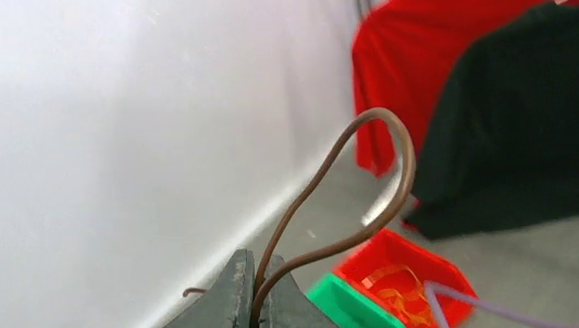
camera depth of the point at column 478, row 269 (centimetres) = 76
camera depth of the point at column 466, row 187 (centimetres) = 80
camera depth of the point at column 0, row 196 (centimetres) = 62
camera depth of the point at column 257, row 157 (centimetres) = 94
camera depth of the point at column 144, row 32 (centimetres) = 71
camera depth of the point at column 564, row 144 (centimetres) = 71
